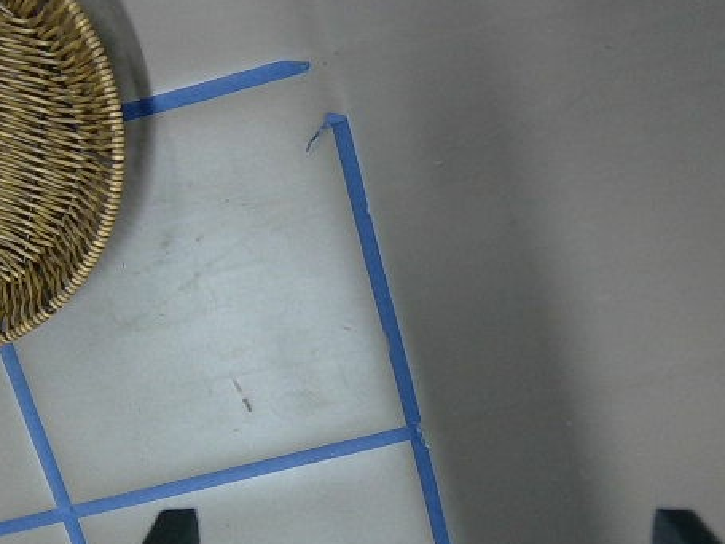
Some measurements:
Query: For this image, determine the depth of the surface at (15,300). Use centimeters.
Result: That's 42.7 cm.
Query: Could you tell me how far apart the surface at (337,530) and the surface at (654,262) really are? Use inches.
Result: Around 10.3 in, point to point.
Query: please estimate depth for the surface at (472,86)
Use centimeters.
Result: Around 42.3 cm.
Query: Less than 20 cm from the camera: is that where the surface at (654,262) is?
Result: no
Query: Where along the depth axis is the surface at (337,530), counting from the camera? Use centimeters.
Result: That's 48.1 cm.
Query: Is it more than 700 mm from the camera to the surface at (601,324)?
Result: no
